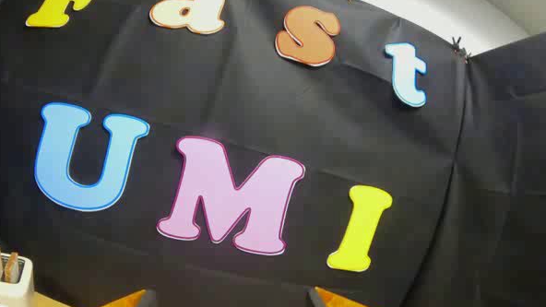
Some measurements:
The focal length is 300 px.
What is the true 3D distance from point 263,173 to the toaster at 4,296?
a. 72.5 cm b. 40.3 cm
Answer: a
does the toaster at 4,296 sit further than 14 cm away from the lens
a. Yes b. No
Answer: a
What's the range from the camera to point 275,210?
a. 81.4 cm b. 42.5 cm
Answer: a
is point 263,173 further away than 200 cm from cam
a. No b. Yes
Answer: a
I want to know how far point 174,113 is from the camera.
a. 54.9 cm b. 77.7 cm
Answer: b
